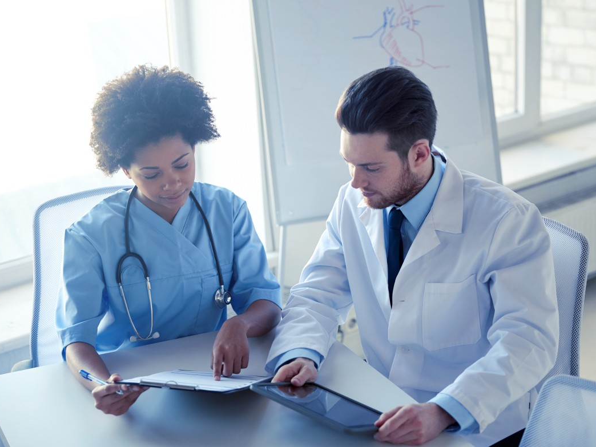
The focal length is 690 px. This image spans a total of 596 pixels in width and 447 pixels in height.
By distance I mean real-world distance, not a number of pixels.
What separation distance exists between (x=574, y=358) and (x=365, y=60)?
3.57 feet

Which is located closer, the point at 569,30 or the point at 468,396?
the point at 468,396

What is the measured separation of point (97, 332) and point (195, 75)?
1.21m

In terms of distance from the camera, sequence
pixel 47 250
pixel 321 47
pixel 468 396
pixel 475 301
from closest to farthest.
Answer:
1. pixel 468 396
2. pixel 475 301
3. pixel 47 250
4. pixel 321 47

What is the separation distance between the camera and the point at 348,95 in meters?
1.41

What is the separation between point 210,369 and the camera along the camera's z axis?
135cm

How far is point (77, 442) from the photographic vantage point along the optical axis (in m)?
1.14

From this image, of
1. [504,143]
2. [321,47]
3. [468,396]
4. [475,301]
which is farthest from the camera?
[504,143]

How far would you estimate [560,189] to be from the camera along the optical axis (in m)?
3.10

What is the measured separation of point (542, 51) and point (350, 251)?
2.22 metres

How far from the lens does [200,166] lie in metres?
2.57

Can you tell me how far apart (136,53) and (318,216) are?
86 centimetres

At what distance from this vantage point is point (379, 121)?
1362 mm

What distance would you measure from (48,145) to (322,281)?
116 cm

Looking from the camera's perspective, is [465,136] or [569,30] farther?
[569,30]

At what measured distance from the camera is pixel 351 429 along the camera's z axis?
1.07 metres

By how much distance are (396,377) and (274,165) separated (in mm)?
796

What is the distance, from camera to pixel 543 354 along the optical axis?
49.3 inches

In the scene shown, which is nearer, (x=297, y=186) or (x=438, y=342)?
(x=438, y=342)

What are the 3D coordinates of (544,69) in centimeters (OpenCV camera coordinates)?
(120, -75, 338)

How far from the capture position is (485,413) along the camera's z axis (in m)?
1.16

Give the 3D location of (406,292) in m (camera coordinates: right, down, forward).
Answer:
(0.22, 0.14, 1.42)

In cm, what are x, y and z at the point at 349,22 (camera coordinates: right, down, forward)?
(15, -59, 205)
